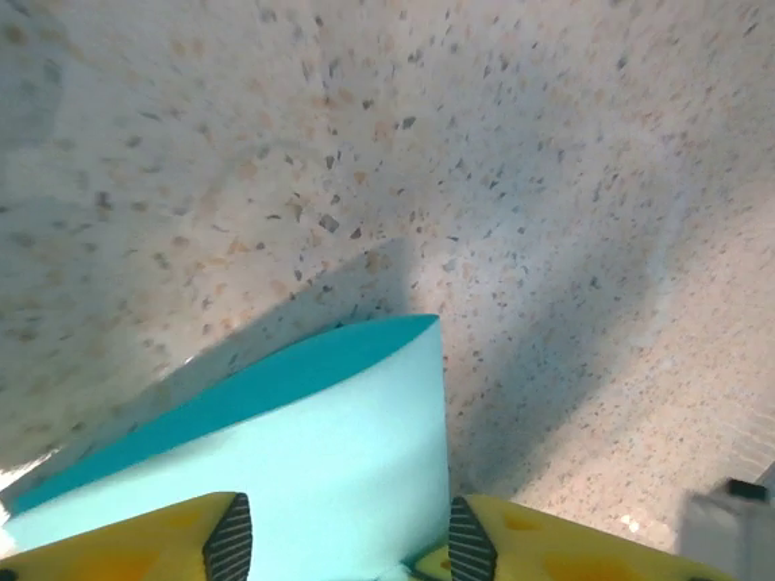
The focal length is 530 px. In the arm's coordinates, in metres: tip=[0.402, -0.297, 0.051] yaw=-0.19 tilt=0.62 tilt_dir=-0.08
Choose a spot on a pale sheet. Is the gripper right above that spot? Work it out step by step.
Pale sheet: at (316, 433)
Spot straight below the gripper: (280, 444)
Offset right in the picture ≈ 0.009 m
Offset up in the picture ≈ 0.000 m
Picture right, in the arm's axes = (cos(yaw), sin(yaw)) = (cos(-0.19), sin(-0.19)) = (0.982, -0.189)
Picture up, in the arm's axes = (-sin(yaw), cos(yaw)) = (0.189, 0.982)
Move = offset right × picture right + offset up × picture up = 0.009 × (0.982, -0.189) + 0.000 × (0.189, 0.982) = (0.009, -0.002) m
New position = tip + move = (0.402, -0.297) + (0.009, -0.002) = (0.411, -0.299) m
Distance to move = √(0.009² + (-0.002)²) = 0.009 m
Lined up (within 0.02 m)? 0.009 < 0.02, so yes
